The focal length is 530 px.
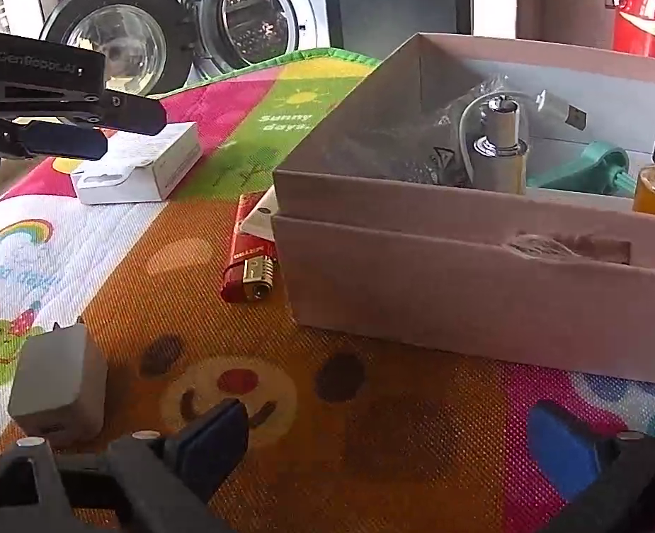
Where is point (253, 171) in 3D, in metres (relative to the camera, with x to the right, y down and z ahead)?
(-0.047, -0.059, 0.326)

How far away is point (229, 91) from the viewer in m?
0.454

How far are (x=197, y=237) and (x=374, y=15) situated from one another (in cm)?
109.8

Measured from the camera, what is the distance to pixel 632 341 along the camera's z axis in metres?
0.153

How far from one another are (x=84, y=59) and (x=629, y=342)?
9.26 inches

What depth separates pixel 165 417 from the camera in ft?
0.602

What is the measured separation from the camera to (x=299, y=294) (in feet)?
0.650

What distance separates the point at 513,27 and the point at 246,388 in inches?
42.69

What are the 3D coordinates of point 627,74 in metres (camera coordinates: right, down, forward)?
(0.176, -0.117, 0.265)

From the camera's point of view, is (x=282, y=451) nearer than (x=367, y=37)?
Yes

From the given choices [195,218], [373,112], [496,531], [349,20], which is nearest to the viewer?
[496,531]

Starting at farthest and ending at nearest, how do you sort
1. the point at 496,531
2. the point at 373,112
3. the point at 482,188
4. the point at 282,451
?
the point at 373,112
the point at 482,188
the point at 282,451
the point at 496,531

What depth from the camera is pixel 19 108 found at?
18.9 cm

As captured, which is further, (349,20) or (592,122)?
(349,20)

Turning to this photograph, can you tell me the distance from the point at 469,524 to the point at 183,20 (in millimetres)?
1635

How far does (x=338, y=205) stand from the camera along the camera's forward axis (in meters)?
0.169

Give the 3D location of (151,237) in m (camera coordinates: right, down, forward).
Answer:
(-0.098, -0.017, 0.283)

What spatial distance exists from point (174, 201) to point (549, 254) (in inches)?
9.08

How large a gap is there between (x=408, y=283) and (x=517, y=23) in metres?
1.066

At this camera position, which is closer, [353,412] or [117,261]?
[353,412]

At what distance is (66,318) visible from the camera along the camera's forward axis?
237 millimetres

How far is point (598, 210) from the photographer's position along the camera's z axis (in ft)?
0.444

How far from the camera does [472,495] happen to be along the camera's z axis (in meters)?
0.144
